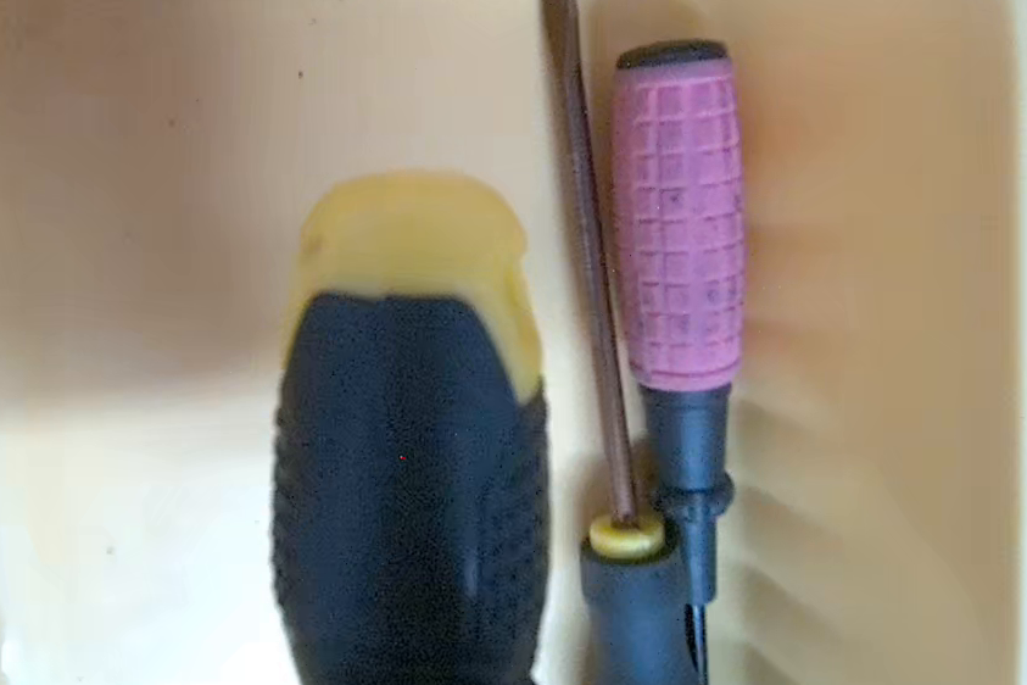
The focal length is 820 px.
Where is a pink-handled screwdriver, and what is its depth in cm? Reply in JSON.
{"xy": [671, 90], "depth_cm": 13.2}
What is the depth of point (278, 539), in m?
0.078
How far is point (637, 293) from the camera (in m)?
0.139
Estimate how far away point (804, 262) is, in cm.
12.9
